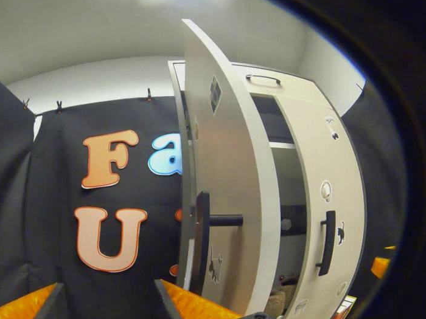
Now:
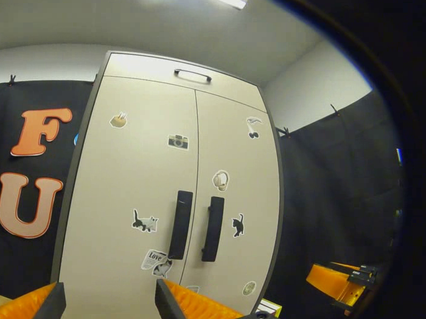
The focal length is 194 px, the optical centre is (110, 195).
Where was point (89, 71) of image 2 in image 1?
[137, 87]
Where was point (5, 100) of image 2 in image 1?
[59, 129]
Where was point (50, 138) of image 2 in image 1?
[121, 165]
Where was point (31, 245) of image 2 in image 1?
[118, 279]
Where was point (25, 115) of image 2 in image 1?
[87, 142]
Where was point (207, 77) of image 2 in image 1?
[275, 80]
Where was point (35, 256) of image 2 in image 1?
[126, 290]
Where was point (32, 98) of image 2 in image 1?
[88, 124]
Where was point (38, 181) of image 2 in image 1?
[118, 213]
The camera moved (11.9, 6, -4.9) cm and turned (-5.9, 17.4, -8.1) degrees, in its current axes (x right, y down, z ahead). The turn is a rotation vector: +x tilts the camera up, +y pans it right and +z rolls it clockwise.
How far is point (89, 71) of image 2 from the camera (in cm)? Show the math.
Same point in image 1: (137, 87)
Lens distortion: too large to triangulate
Depth by eye ≈ 101.5 cm
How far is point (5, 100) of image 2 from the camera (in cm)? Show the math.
Same point in image 1: (59, 129)
Lens distortion: too large to triangulate
Depth by eye ≈ 95.0 cm
